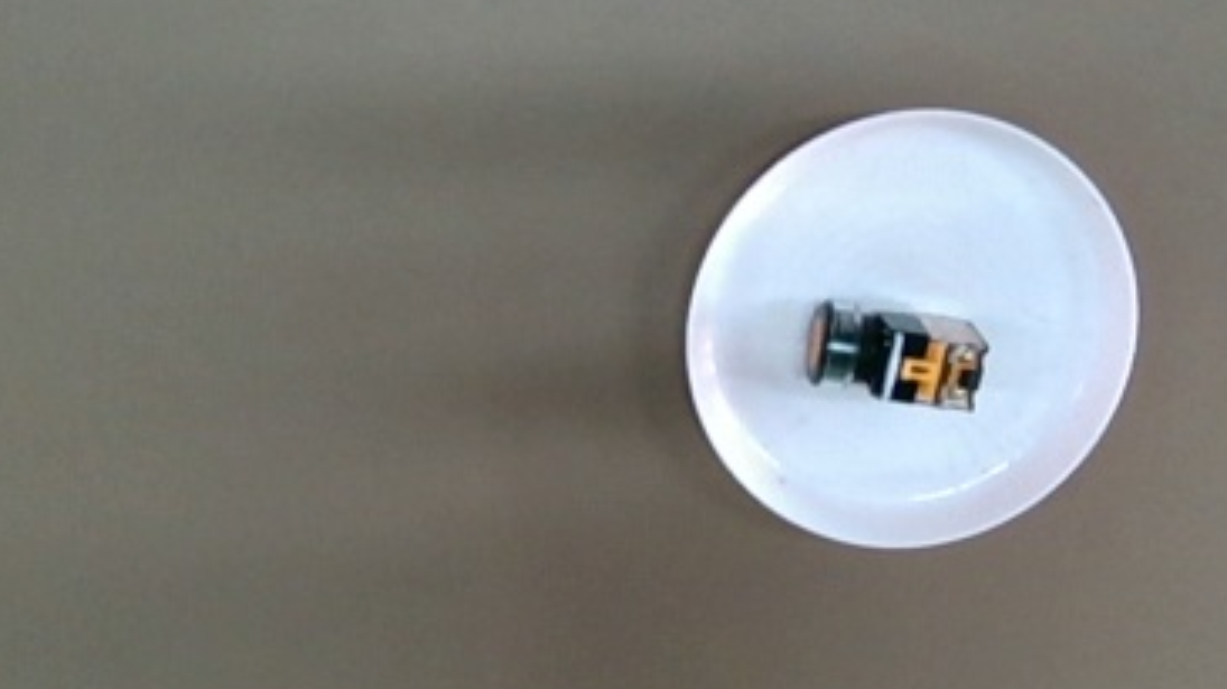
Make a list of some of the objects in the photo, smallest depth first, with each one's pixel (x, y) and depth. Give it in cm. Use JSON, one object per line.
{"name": "small black orange battery", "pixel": [899, 357], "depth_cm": 51.2}
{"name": "white plate", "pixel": [976, 216], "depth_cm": 52.5}

